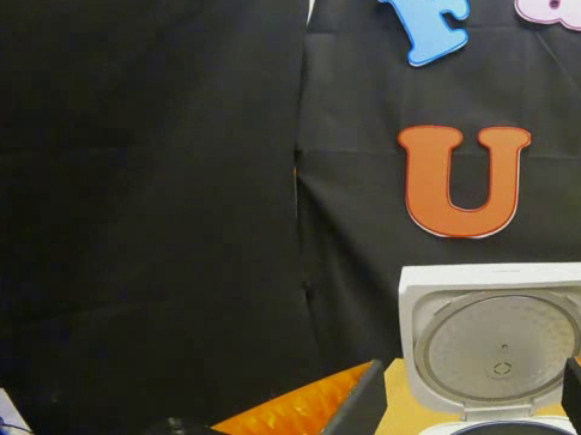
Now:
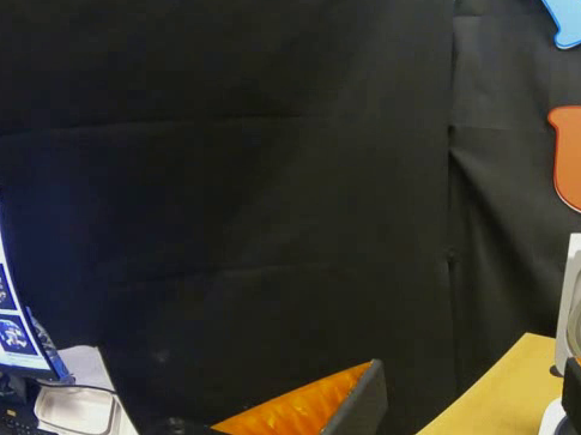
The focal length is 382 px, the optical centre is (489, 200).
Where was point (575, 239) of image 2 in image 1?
[407, 273]
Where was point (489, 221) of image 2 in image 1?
[342, 246]
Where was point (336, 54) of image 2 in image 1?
[184, 76]
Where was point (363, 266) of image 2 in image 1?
[220, 302]
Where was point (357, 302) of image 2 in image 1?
[220, 340]
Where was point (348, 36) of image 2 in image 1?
[197, 57]
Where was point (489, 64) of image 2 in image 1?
[339, 82]
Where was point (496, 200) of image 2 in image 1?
[348, 225]
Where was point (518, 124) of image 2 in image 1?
[368, 145]
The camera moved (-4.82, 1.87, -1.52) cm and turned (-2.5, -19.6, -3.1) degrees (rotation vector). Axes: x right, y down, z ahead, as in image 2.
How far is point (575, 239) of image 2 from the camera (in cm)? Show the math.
In image 1: (407, 273)
Lens distortion: too large to triangulate
Depth by eye ≈ 39.6 cm
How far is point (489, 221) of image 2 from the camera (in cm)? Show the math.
In image 1: (342, 246)
Lens distortion: too large to triangulate
Depth by eye ≈ 98.9 cm
